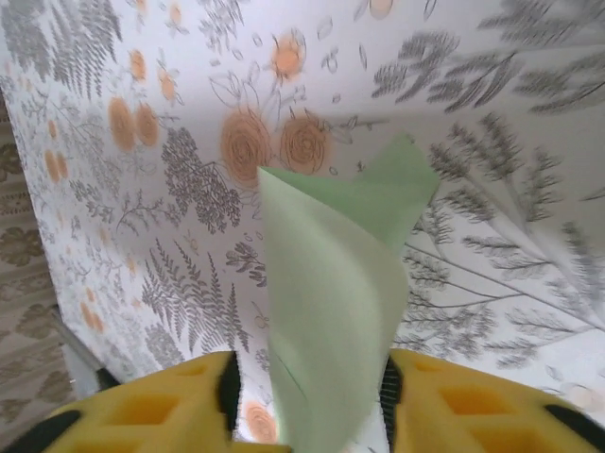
Q1. Camera-to-pixel (335, 51) range? Roughly is fine.
A1. ~146 millimetres

Q2. Camera-to-pixel (248, 168) range? Roughly is fine.
A2. ~198 millimetres

Q3. Camera-to-pixel (457, 369) range? Roughly is fine.
A3. ~76 millimetres

Q4. Camera-to-pixel (38, 102) range? Roughly is fine.
A4. ~408 millimetres

Q5. Camera-to-pixel (388, 134) range? Roughly is fine.
A5. ~140 millimetres

